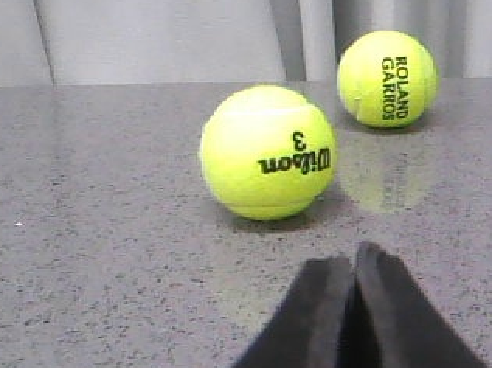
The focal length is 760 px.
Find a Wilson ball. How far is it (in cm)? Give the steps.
Location: (267, 142)
Edges: (219, 200), (313, 105)
Apparent size = sqrt((313 - 219)**2 + (200 - 105)**2) = 134 px
Real size ~ 6.6 cm
Distance from the camera = focal length * real size / apparent size = 760 * 6.6 / 134 = 37.4 cm
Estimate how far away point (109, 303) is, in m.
0.32
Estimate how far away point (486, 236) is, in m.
0.38
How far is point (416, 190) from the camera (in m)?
0.43
